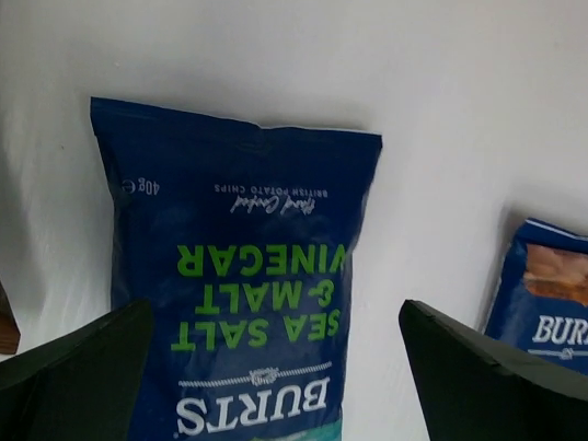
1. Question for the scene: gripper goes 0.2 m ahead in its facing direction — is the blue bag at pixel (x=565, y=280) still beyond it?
no
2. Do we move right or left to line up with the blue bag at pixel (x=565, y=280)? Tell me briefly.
Confirmed: right.
